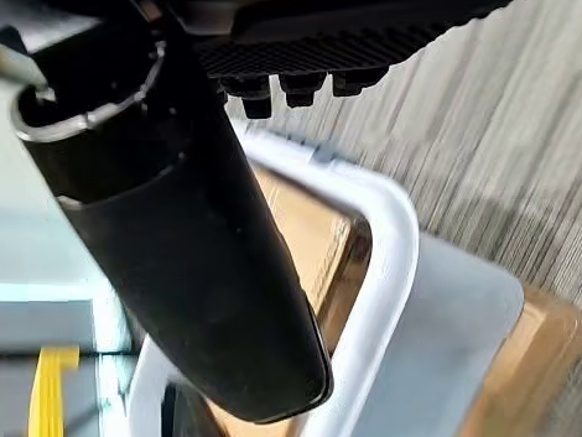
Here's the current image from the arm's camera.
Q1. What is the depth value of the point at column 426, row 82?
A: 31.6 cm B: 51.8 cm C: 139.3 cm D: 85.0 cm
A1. D

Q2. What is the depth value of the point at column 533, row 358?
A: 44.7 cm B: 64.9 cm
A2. A

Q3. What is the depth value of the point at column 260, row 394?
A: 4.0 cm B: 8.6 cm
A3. B

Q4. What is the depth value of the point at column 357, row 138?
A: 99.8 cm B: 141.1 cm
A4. A

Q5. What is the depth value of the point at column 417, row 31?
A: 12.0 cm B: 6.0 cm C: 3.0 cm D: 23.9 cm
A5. B

